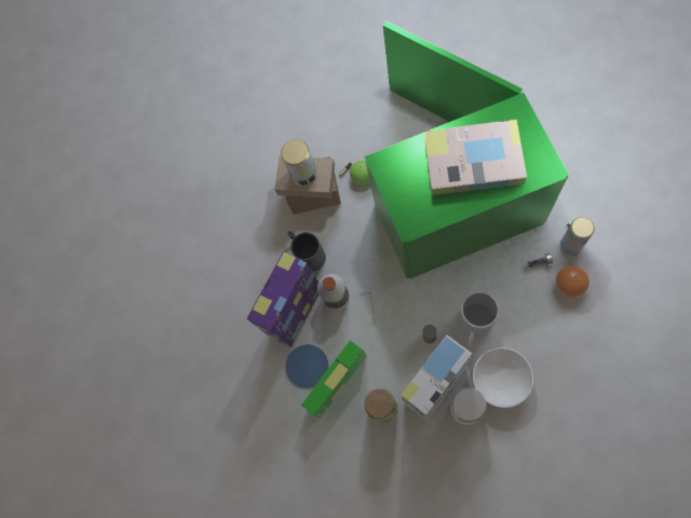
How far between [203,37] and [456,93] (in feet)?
2.547

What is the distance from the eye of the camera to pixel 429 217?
1360mm

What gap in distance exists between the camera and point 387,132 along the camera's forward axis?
1.741 meters

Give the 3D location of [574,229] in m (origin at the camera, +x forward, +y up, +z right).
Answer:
(1.467, 0.066, 0.511)

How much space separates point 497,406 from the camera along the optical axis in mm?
1459

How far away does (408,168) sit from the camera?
1397 mm

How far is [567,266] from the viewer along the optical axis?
60.40 inches

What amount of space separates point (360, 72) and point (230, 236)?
1.862 ft

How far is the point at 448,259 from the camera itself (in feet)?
5.204

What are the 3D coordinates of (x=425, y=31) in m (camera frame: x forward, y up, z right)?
(1.815, 0.623, 0.221)

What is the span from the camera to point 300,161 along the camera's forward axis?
1474 millimetres

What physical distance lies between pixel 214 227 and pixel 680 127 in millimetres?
1206

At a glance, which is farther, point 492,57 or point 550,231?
point 492,57

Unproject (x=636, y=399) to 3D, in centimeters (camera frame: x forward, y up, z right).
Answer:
(147.4, -31.6, 65.2)

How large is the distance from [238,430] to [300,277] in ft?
1.352

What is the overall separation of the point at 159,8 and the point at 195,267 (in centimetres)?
80.8

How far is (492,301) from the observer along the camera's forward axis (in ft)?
4.877

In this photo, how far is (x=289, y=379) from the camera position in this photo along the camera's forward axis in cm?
157.8

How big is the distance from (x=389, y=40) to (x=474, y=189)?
0.443m
